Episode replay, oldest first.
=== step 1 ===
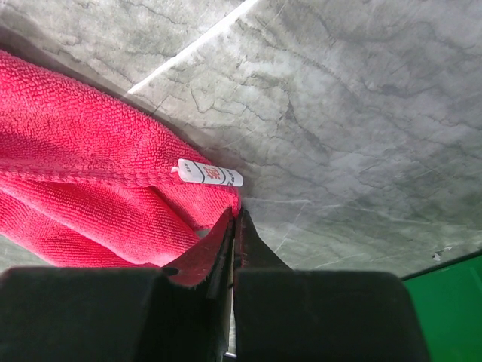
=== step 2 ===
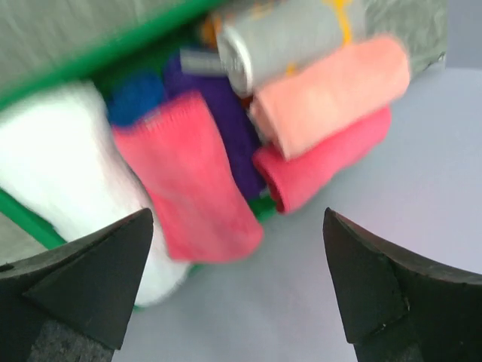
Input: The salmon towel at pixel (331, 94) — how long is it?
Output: 6 inches
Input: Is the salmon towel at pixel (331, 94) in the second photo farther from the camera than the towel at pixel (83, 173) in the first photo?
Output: yes
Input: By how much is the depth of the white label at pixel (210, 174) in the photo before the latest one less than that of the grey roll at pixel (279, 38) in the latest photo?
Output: 5 inches
